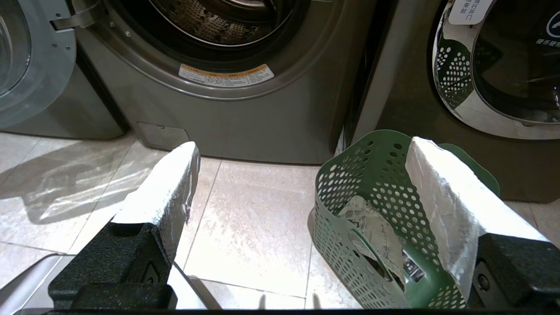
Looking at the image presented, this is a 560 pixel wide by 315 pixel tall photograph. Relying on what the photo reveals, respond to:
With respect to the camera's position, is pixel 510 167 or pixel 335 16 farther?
pixel 510 167

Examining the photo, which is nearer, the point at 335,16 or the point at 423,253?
the point at 335,16

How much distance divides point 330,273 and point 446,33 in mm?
628

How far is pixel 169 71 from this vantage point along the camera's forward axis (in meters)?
0.732

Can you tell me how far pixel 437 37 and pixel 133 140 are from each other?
3.260ft

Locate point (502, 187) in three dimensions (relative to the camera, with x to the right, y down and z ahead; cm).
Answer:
(68.1, 9.0, 86.4)

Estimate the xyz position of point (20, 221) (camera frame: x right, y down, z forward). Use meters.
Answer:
(-0.797, 0.195, 0.853)

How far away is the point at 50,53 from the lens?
590mm

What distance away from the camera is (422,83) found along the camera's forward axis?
60.7cm

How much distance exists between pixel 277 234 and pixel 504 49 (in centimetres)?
68.4

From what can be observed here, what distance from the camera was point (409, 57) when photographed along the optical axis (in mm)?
575

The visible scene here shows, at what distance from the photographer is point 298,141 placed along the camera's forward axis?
0.869m

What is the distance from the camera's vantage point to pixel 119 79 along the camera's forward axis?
74.9cm

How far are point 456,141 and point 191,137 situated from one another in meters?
0.751

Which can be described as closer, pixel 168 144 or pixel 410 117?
pixel 410 117

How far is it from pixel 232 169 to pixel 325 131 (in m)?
0.349

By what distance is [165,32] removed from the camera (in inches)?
27.89

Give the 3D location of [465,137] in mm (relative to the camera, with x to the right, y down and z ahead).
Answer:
(456, -50, 697)

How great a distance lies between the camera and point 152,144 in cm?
97.5

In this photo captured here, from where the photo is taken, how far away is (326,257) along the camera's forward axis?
0.756 meters

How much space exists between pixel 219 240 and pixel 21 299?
432 mm
